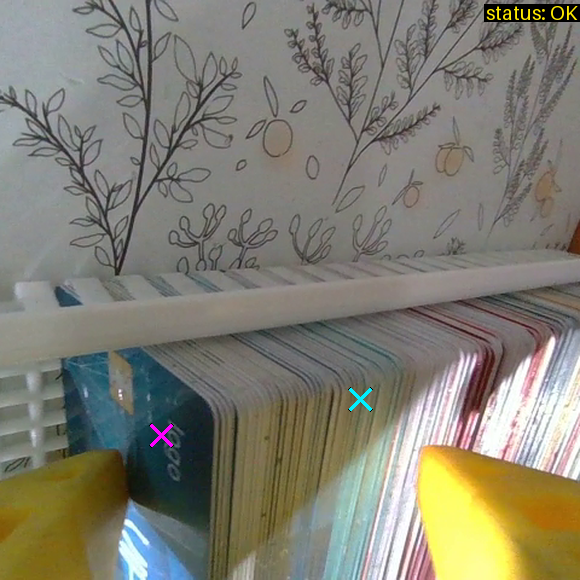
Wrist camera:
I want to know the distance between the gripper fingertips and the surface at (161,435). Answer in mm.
29 millimeters
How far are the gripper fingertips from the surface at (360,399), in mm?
27 millimeters
